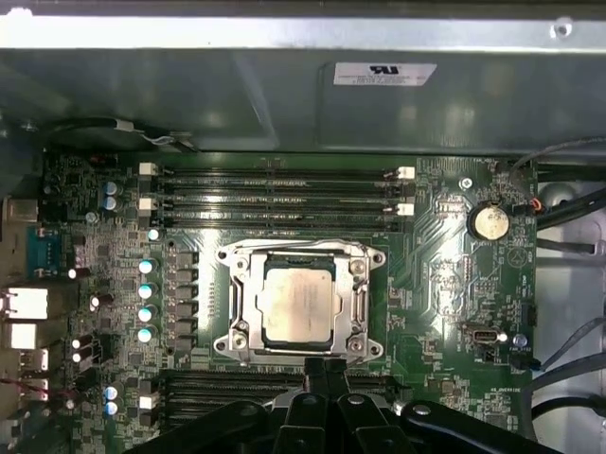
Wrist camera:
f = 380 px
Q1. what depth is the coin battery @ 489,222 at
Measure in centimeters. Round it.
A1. 22 cm

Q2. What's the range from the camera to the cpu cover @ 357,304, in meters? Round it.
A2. 0.22 m

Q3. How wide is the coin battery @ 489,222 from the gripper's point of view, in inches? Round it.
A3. 1 in

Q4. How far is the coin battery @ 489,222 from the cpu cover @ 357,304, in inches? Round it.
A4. 4 in

